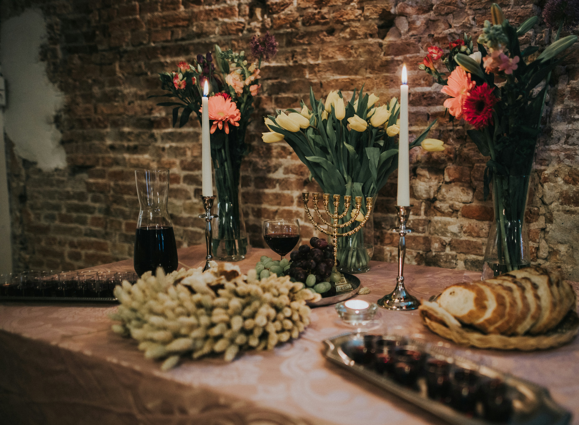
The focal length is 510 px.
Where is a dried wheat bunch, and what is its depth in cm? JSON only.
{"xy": [211, 311], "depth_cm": 87.7}
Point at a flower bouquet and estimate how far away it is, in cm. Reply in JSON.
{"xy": [223, 127], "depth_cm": 149.3}
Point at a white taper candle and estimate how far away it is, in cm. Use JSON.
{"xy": [404, 145], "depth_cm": 103.2}
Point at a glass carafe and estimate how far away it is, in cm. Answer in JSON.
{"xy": [153, 224], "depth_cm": 121.2}
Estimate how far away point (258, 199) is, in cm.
187.2
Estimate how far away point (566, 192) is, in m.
1.386
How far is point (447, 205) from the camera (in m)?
1.549
